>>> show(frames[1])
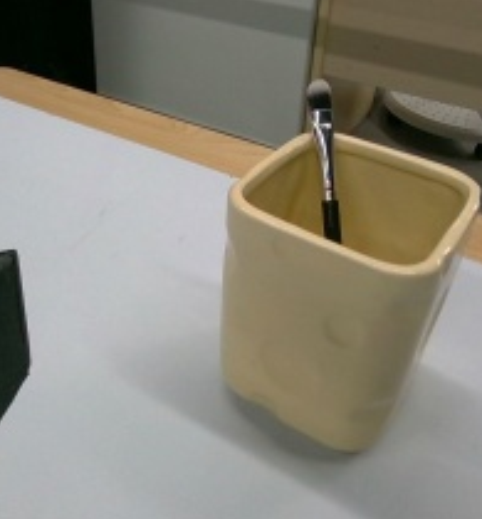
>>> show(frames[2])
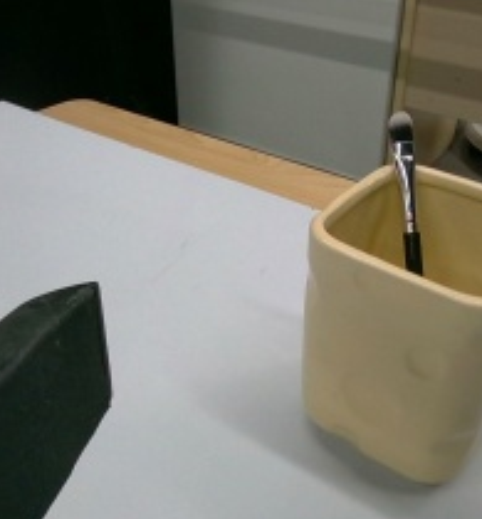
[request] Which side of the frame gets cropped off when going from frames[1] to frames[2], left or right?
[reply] right
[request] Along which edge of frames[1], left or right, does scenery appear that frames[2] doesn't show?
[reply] right
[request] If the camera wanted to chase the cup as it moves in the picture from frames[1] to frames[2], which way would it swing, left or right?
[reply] right
